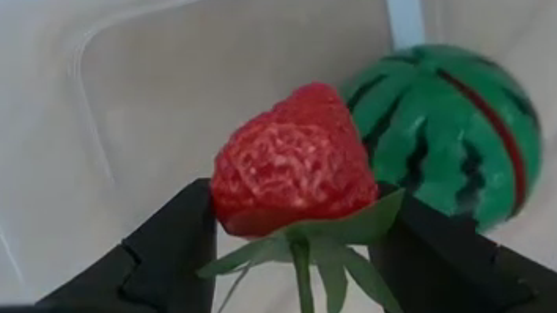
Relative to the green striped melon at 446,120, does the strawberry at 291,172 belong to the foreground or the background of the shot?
The foreground.

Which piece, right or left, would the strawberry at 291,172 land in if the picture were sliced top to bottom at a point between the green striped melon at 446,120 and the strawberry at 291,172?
Left.

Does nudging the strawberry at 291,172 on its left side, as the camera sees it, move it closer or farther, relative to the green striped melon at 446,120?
Closer.

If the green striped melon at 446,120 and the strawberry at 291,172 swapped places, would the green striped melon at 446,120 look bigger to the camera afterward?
Yes.

